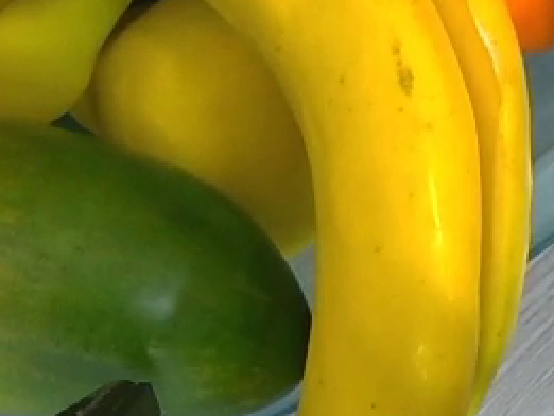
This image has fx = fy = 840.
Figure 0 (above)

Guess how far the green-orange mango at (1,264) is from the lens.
152 mm
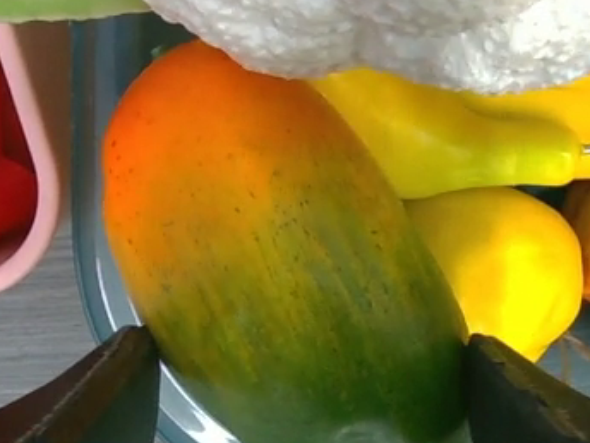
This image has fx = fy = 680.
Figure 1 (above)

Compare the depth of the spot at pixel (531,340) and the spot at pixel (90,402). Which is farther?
the spot at pixel (531,340)
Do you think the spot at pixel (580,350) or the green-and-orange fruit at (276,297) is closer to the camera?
the green-and-orange fruit at (276,297)
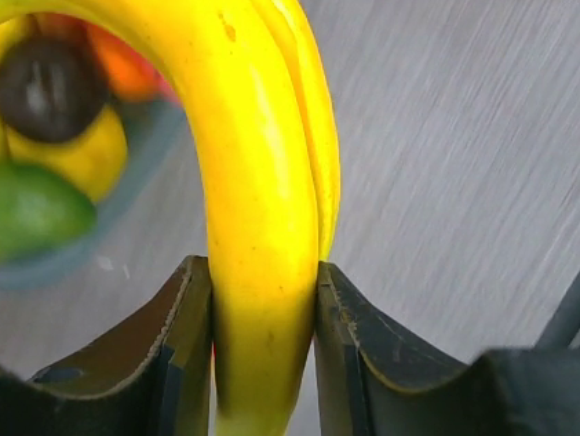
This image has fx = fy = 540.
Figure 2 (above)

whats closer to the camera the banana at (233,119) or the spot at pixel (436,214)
the banana at (233,119)
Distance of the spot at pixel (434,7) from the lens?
380 mm
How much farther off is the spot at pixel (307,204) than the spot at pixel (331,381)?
28 mm
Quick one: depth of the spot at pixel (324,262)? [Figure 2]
136 mm
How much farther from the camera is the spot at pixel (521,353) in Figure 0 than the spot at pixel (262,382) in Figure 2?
141 mm
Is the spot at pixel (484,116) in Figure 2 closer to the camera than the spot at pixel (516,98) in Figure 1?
no
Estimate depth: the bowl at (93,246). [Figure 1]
164 mm
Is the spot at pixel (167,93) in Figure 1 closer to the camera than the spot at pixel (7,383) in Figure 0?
yes
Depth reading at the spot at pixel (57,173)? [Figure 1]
159 mm
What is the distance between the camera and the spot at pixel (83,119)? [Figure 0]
207 mm
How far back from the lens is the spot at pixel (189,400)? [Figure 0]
163 mm
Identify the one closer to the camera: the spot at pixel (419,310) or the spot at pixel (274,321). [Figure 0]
the spot at pixel (419,310)
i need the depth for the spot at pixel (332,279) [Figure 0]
127 mm
